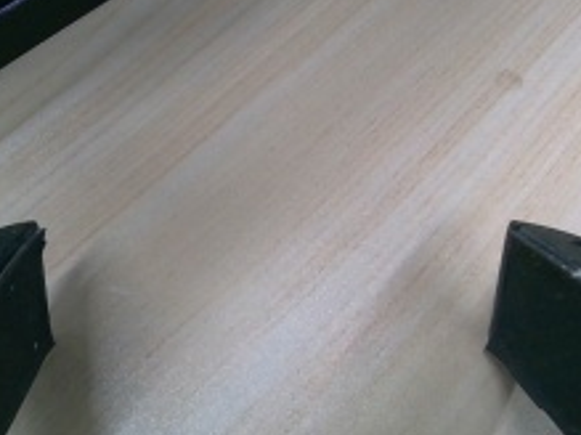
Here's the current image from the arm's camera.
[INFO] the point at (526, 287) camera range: 3 inches
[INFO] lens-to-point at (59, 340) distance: 4 inches
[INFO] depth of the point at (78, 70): 5 inches
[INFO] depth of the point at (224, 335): 4 inches
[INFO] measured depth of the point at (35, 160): 5 inches
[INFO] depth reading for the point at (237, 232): 5 inches
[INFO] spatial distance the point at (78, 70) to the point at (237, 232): 2 inches
